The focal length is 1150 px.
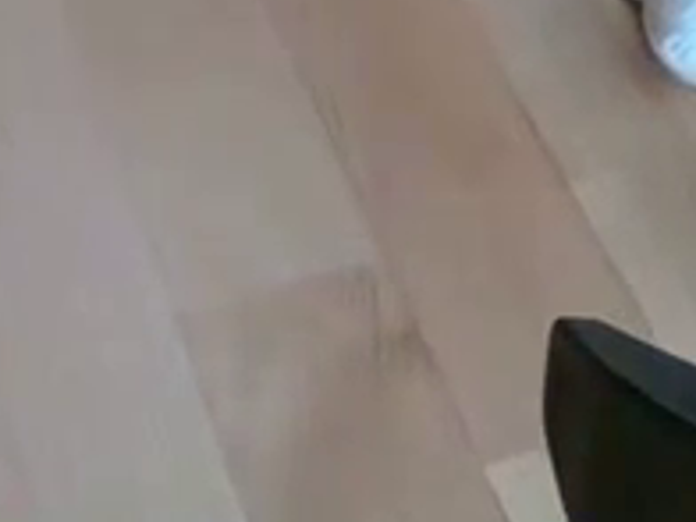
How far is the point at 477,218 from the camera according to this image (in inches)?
10.24

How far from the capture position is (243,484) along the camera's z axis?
0.223 m

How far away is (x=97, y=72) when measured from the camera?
0.259 m

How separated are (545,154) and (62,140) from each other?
0.109m

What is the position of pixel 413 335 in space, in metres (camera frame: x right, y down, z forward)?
(0.012, 0.015, 0.244)

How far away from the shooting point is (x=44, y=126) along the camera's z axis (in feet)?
0.821

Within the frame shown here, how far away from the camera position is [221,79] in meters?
0.265

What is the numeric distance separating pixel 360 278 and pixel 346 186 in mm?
22

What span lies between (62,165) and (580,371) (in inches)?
6.52

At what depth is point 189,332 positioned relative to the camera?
23.5 centimetres

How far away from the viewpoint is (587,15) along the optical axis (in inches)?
11.53

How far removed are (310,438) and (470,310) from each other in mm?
45

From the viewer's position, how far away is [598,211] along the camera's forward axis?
0.267 meters

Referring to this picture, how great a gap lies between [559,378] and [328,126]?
16.1cm

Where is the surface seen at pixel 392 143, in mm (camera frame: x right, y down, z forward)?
(9, -27, 265)

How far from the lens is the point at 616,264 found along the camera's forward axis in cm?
26.1

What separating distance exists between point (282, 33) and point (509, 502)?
117 millimetres

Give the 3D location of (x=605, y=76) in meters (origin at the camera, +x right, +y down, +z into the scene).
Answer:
(0.059, -0.044, 0.285)
